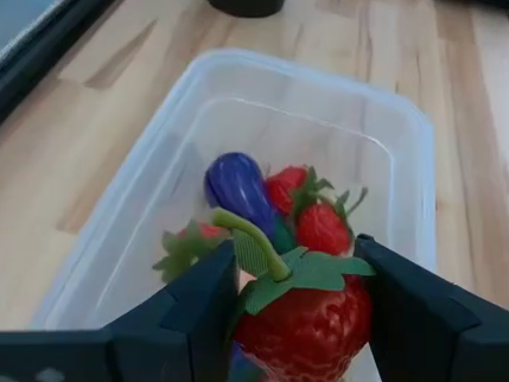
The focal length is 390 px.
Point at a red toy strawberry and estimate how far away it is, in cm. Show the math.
Pixel: (304, 307)
Opposite edges: (259, 365), (301, 248)
Span in pixels = sqrt((301 - 259)^2 + (365 - 248)^2) = 124 px
Actual span ≈ 2.9 cm
Distance from the camera = focal length * actual span / span in pixels = 390 * 2.9 / 124 = 9.1 cm
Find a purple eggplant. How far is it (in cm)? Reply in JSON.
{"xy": [235, 185], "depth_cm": 21.3}
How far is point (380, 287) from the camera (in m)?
0.09
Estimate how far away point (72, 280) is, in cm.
11.6
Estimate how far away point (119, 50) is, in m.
0.32
